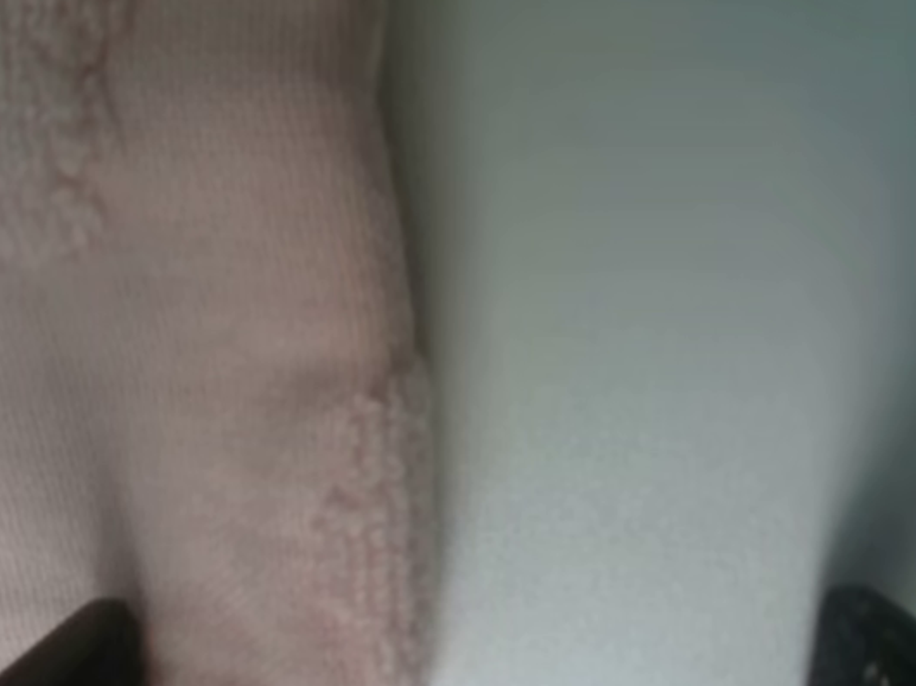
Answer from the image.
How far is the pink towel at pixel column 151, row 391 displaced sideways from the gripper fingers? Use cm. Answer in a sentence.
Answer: The horizontal offset in the image from the tool tip to the pink towel at pixel column 151, row 391 is 3 cm left.
